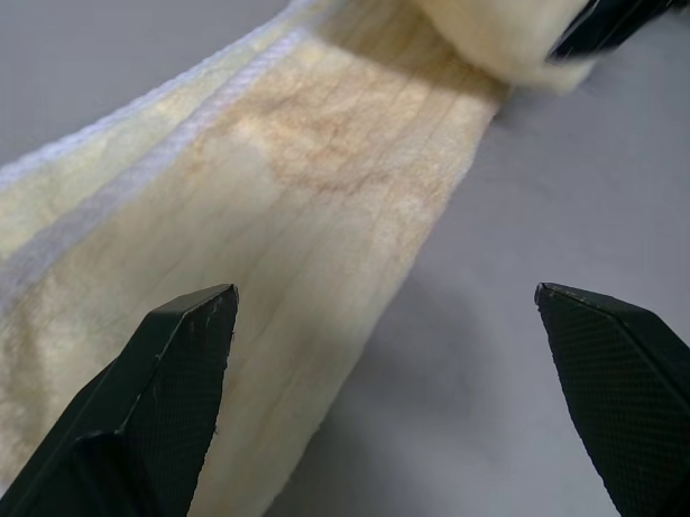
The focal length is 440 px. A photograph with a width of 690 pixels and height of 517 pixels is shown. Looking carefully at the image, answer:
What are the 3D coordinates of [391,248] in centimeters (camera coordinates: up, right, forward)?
(0.4, 1.7, 16.0)

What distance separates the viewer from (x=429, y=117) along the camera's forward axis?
0.637ft

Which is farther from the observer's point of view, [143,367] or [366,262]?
[366,262]

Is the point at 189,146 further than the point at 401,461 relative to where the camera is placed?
Yes

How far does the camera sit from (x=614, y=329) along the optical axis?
0.239 ft

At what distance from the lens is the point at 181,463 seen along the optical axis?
7.0 centimetres

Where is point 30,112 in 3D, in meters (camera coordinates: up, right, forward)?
(0.057, -0.122, 0.170)

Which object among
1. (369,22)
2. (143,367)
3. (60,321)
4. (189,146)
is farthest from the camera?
(369,22)

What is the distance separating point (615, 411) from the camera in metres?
0.073

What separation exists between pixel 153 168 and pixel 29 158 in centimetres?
4.5

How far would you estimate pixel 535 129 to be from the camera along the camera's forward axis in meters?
0.215

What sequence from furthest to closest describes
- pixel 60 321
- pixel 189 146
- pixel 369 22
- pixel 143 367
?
1. pixel 369 22
2. pixel 189 146
3. pixel 60 321
4. pixel 143 367

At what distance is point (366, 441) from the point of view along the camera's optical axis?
12.6 cm

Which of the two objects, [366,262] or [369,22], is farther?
[369,22]

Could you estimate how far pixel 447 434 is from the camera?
0.131 metres

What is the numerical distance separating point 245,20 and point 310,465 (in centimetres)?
20.7

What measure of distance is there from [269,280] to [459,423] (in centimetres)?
7.3

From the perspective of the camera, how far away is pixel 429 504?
0.394 feet

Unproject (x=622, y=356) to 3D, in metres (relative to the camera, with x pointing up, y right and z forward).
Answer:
(-0.016, 0.045, 0.071)

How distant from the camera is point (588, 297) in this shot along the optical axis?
0.280 ft

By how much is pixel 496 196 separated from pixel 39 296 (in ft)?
0.551

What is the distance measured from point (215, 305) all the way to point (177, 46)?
0.536 feet

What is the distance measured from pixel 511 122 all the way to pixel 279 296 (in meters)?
0.148
